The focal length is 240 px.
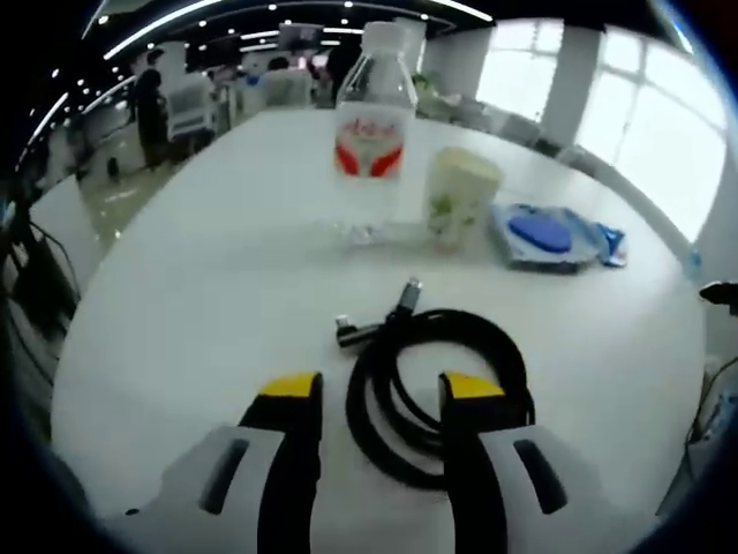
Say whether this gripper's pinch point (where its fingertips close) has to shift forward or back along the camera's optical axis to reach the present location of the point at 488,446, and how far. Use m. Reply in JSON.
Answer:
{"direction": "back", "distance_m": 0.069}

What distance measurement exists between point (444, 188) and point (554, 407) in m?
0.185

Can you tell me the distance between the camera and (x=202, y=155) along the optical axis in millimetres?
353

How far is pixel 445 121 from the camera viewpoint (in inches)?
100.46

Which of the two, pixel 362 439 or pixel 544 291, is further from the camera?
pixel 544 291

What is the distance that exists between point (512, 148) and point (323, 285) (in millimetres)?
963

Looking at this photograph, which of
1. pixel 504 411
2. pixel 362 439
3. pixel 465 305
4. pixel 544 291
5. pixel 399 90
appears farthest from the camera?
pixel 544 291

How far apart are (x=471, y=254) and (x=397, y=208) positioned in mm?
95

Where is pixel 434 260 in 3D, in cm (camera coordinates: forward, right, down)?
(20.7, 4.8, -0.9)

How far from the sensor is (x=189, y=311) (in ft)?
0.443

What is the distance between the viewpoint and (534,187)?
44.1 centimetres

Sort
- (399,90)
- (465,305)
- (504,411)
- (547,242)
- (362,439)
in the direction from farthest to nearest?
(547,242) > (465,305) > (399,90) > (362,439) > (504,411)

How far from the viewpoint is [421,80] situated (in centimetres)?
241.4

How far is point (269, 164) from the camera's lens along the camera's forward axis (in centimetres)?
32.1

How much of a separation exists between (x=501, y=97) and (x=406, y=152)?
12.881 ft

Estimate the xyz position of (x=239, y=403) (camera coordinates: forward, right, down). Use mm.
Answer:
(103, -75, 72)

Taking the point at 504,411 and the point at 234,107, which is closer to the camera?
the point at 504,411

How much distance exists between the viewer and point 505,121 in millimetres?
1774

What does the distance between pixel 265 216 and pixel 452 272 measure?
0.607 feet

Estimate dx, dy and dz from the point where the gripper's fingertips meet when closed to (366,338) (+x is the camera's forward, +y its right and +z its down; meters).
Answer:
(0.004, -0.004, -0.014)

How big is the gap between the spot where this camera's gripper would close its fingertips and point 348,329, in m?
0.024

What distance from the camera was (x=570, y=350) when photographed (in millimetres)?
152

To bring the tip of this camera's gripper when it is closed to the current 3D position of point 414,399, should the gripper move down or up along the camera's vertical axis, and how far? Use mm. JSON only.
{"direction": "down", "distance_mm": 20}

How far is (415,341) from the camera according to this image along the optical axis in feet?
0.475

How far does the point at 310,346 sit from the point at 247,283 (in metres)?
0.071

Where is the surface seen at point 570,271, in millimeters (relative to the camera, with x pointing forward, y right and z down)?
(231, 233, 1)

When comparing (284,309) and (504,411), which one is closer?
(504,411)
